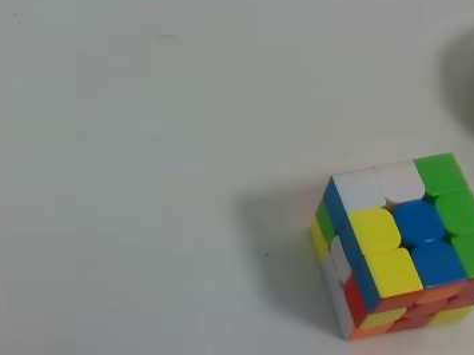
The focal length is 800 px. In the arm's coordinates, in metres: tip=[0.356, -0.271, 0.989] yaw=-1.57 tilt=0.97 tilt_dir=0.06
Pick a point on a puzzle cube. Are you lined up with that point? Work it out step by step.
Puzzle cube: pixel (405, 243)
Going straight down, the gripper lands: below the picture
Gap right in the picture ≈ 0.067 m
Gap up in the picture ≈ 0.069 m
Picture right, in the arm's axes = (cos(yaw), sin(yaw)) = (cos(-1.57), sin(-1.57)) = (0.001, -1.000)
Picture up, in the arm's axes = (-sin(yaw), cos(yaw)) = (1.000, 0.001)
Move = gap right × picture right + gap up × picture up = 0.067 × (0.001, -1.000) + 0.069 × (1.000, 0.001) = (0.069, -0.067) m
Target = tip + move = (0.356, -0.271) + (0.069, -0.067) = (0.425, -0.338) m
Distance to move = √(0.069² + (-0.067)²) = 0.096 m
Lined up (within 0.02 m)? 0.096 ≥ 0.02, so no
